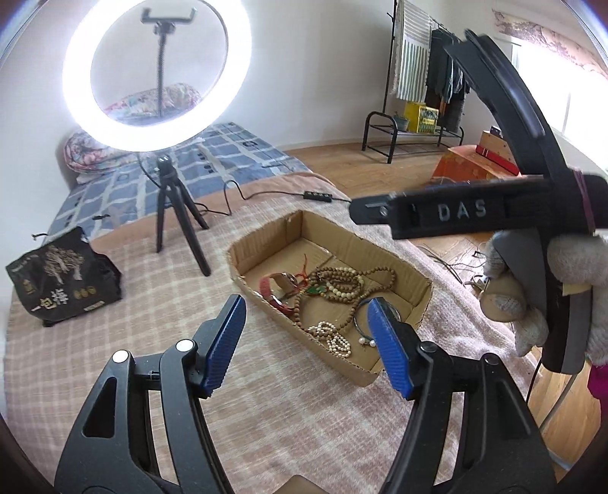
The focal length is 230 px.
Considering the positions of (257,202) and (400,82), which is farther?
(400,82)

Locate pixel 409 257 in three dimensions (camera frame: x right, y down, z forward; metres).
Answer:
(0.197, 0.034, 0.411)

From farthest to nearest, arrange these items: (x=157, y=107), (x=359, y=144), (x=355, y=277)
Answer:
(x=359, y=144) > (x=355, y=277) > (x=157, y=107)

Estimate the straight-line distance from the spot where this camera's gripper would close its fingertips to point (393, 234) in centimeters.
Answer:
6.6

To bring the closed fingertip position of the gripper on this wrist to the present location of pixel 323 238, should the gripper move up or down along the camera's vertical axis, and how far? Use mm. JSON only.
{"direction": "up", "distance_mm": 36}

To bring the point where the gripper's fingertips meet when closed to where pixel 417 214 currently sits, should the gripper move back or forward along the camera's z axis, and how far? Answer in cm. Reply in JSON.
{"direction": "back", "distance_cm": 4.7}

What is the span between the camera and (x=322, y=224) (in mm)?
396

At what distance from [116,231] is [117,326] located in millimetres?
287

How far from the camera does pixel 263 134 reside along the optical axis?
163.8 centimetres

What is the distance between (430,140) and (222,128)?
2.481 meters

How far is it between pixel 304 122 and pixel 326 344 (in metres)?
1.826

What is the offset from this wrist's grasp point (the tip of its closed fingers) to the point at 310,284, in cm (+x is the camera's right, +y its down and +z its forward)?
(0.9, 3.0, 21.0)

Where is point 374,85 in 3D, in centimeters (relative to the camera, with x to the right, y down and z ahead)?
(65.3, -144.4, 178.3)

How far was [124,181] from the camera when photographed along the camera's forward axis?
2.234 feet

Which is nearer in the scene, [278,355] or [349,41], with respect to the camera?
[278,355]

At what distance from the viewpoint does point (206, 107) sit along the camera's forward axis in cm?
26.7

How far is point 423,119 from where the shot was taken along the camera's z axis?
68.80 inches

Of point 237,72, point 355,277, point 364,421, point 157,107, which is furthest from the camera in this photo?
point 355,277

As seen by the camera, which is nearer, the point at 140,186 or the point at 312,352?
the point at 312,352

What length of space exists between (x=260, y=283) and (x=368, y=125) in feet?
6.196

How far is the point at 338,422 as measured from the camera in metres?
0.202

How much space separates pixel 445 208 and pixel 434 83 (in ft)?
7.598

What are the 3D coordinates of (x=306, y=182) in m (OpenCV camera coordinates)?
(0.006, -0.155, 0.630)

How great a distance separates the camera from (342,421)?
0.666 feet

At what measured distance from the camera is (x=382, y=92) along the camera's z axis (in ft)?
6.144

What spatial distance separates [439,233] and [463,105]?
8.661 feet

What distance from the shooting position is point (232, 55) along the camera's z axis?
234 mm
